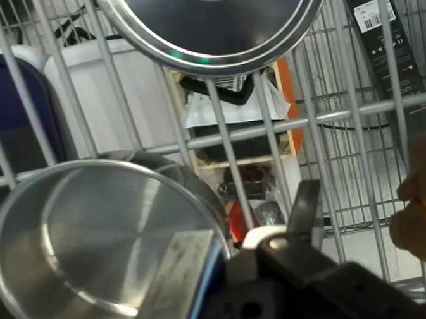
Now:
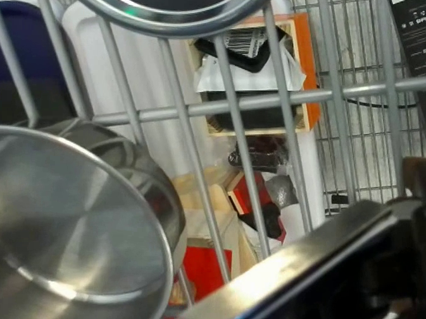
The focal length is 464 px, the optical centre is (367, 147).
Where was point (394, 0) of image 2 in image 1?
[363, 29]
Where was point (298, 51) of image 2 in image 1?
[280, 82]
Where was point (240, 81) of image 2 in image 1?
[228, 114]
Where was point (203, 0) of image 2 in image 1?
[244, 45]
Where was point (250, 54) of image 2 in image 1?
[234, 88]
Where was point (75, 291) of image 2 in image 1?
[136, 309]
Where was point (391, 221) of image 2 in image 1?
on the gripper
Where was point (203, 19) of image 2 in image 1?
[245, 60]
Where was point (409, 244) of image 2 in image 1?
on the gripper
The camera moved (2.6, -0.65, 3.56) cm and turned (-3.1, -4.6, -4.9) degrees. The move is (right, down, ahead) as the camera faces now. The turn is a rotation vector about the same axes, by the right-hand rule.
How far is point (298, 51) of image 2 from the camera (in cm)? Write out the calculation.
Same point in image 1: (280, 82)
Lens distortion: small
Without the rotation = (280, 82) rotated by (3.1, 4.6, 4.9) degrees = (324, 51)
Shift in x = 324 - 298 = 26 px
Pixels from centre = 324 - 367 = -43 px
Depth = (focal length * move right - pixels from centre * move ahead) / shift = (464 * 2.6 - (-43) * 3.56) / 26 = (1206.4 - (-153.08)) / 26 = 1359.48 / 26 = 52.3 cm
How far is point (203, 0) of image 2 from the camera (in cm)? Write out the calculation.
Same point in image 1: (244, 45)
Lens distortion: small
Without the rotation = (244, 45) rotated by (3.1, 4.6, 4.9) degrees = (292, 12)
Shift in x = 292 - 203 = 89 px
Pixels from centre = 292 - 367 = -75 px
Depth = (focal length * move right - pixels from centre * move ahead) / shift = (464 * 2.6 - (-75) * 3.56) / 89 = (1206.4 - (-267)) / 89 = 1473.4 / 89 = 16.6 cm
